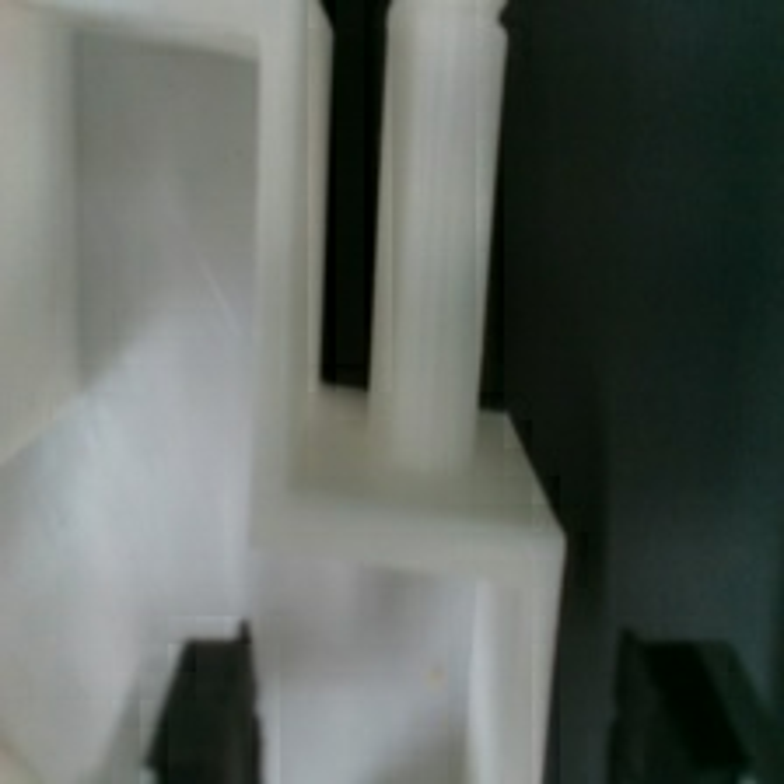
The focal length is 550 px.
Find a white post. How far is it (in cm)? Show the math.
Pixel: (439, 215)
Edges: (381, 232), (489, 237)
Apparent size = sqrt((489 - 381)^2 + (237 - 232)^2) = 108 px
Physical size: about 1.4 cm
Distance from the camera = focal length * physical size / apparent size = 550 * 1.4 / 108 = 7.1 cm
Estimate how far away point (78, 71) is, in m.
0.08
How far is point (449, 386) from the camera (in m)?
0.07
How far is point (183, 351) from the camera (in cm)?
8.5
